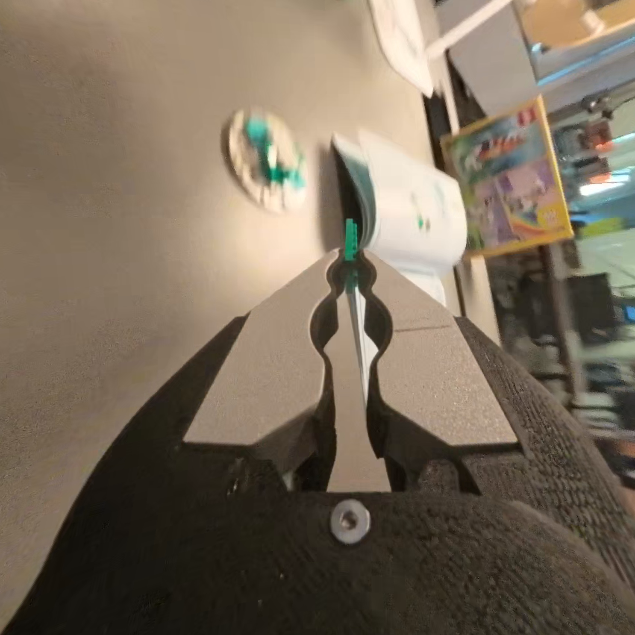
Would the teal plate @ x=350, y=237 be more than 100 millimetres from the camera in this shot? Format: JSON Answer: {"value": true}
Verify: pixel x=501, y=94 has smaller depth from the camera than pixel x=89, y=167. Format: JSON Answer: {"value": false}
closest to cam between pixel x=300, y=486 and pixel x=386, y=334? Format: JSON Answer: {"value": "pixel x=386, y=334"}
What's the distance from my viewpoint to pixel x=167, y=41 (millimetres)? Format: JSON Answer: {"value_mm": 178}
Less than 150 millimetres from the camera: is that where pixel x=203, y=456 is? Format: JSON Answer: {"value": true}
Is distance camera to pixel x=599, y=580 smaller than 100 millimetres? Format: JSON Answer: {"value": true}
